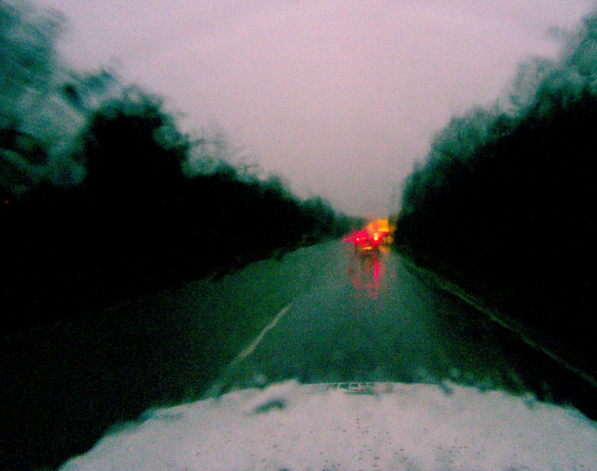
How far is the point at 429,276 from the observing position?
43.7 ft

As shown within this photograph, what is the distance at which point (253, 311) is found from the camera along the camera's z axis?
25.5 feet

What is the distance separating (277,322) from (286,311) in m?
0.80

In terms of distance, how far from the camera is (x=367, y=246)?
82.1 feet

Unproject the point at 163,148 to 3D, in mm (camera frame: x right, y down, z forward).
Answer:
(-6704, -4304, 21581)

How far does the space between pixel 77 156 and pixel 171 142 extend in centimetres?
495

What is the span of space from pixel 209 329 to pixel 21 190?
12.1 metres

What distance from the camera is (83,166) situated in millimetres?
16719

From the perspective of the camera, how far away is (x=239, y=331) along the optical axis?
6587 mm

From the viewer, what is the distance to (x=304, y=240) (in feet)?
149

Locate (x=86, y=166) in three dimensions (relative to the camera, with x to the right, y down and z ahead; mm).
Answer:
(-7934, -2592, 16625)

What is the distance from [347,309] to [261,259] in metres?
16.0

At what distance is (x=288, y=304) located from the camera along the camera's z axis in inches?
336

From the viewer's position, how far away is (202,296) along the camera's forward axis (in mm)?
10444

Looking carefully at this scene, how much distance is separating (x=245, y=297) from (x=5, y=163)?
28.9 ft

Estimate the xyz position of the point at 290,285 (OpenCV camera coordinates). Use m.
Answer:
(-0.19, 1.46, 11.96)

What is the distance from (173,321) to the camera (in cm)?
745

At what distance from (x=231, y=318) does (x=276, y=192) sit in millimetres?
49741
